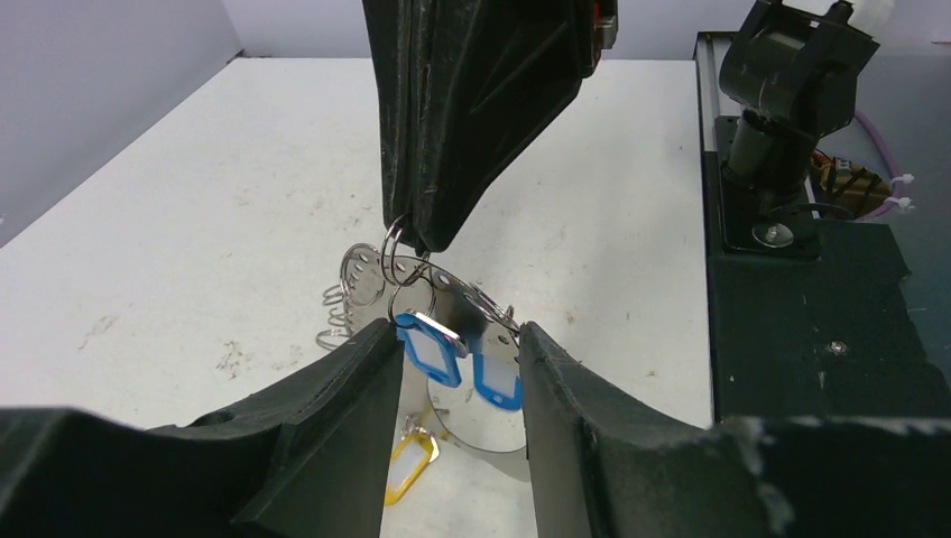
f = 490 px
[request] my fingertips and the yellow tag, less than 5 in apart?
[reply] no
